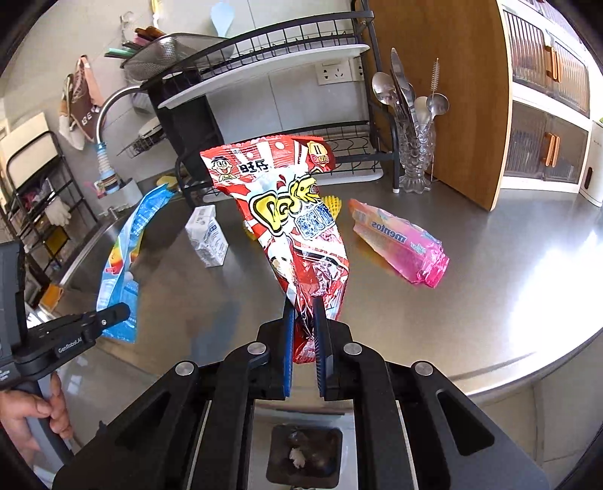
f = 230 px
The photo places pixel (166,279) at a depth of 34 centimeters.
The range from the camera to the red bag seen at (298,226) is 12 centimeters.
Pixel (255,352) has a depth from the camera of 8 centimeters.
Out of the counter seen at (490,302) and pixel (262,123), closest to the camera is the counter seen at (490,302).
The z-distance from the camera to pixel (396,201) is 36 centimeters.
